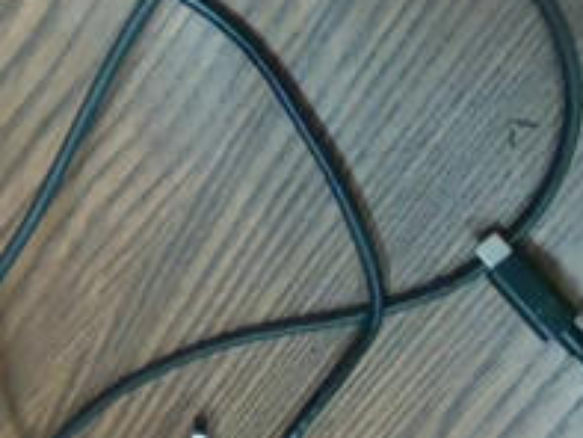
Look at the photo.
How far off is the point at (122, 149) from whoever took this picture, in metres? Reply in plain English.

Looking through the camera, the point at (122, 149) is about 0.265m away.

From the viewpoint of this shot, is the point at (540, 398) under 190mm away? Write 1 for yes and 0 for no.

0

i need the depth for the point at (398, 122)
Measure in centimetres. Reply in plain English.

The depth of the point at (398, 122) is 25.2cm.

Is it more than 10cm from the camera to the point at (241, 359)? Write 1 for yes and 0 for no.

1

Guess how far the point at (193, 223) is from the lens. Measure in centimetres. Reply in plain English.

The z-distance from the camera to the point at (193, 223) is 27.2cm.

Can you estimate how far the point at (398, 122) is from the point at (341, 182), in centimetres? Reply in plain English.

Going straight from the point at (341, 182) to the point at (398, 122) covers 2.2cm.

